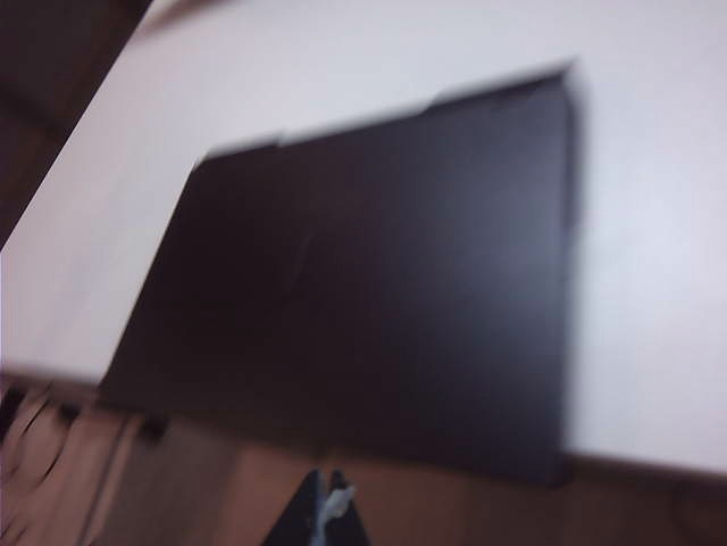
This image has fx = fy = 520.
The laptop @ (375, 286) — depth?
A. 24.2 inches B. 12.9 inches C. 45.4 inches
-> B
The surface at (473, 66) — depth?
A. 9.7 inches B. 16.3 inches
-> B
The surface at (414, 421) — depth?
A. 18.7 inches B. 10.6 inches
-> B
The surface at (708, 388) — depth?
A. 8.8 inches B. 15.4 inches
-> A
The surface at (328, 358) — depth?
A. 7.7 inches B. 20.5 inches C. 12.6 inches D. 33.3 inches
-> C
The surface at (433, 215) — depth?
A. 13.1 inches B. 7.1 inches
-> A
